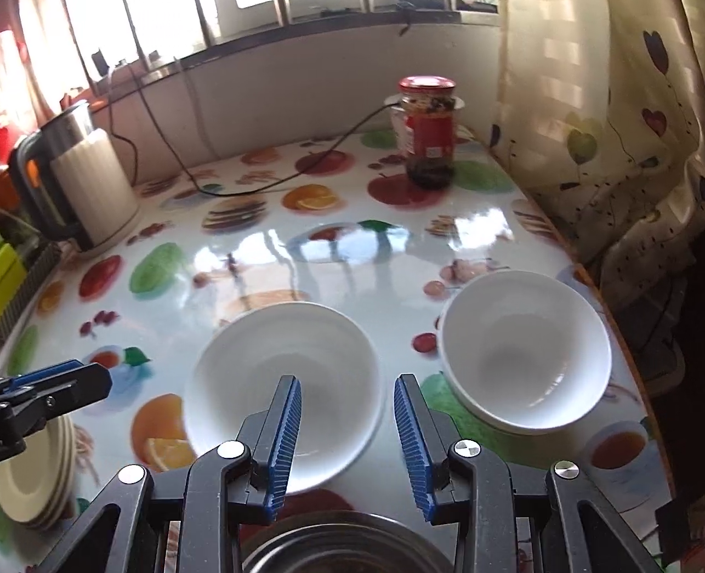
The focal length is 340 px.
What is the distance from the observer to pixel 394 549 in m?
0.14

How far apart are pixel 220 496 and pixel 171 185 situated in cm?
63.3

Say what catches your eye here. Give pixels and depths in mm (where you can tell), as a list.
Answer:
- steel bowl (345,572): 137 mm
- electric kettle (77,182): 353 mm
- tray (21,297)
- red-lidded jar (427,133): 357 mm

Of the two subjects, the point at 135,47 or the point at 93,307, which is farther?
the point at 135,47

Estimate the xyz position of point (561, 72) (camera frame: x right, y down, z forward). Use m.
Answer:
(0.286, -0.294, 0.325)

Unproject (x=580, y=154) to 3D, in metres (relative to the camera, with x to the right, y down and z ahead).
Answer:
(0.320, -0.186, 0.367)

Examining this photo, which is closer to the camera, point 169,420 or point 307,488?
point 307,488

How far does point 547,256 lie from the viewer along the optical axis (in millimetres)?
295

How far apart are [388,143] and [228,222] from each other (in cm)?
29.1

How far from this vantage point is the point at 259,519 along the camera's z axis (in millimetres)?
62

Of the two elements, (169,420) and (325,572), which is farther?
(169,420)

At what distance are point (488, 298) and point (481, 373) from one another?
55mm

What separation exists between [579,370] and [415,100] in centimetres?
31.6

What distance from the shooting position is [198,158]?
0.59 metres

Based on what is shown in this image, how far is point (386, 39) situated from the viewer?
0.45 metres

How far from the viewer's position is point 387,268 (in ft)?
1.04

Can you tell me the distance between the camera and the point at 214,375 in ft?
0.60

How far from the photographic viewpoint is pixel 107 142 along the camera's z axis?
1.292ft
